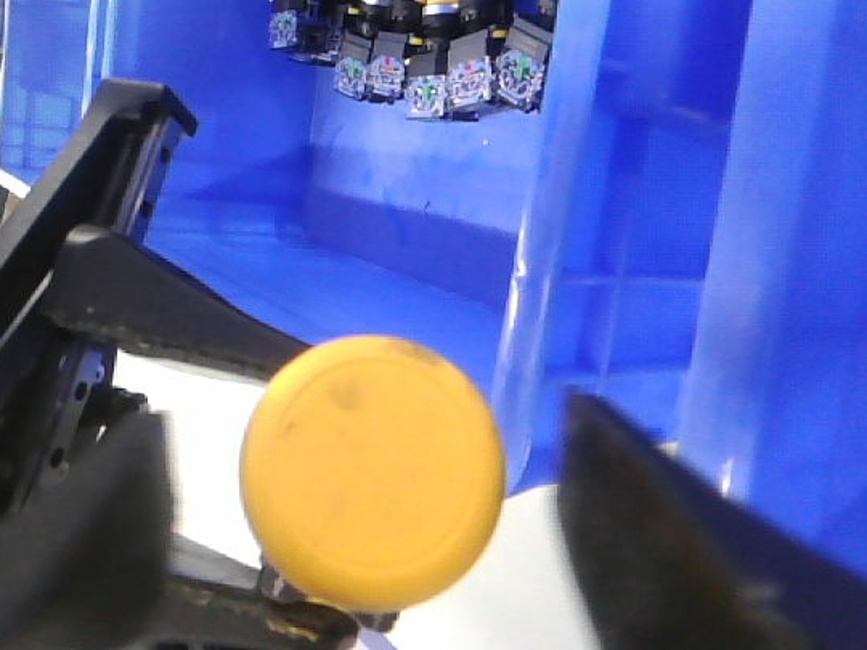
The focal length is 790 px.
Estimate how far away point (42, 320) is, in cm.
17.4
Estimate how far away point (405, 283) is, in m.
0.48
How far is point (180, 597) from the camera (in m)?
0.16
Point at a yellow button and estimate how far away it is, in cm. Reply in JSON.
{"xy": [373, 464], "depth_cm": 11.1}
